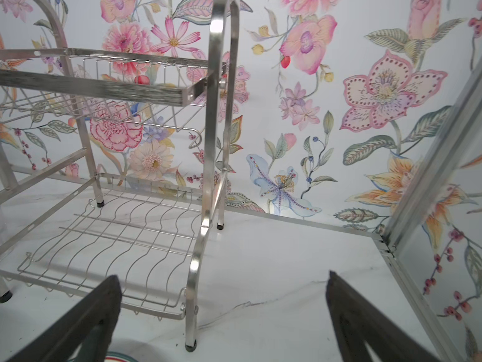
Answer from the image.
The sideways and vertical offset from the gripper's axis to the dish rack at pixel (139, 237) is 7 inches left and 10 inches down.
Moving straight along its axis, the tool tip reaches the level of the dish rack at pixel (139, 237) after 11 inches.
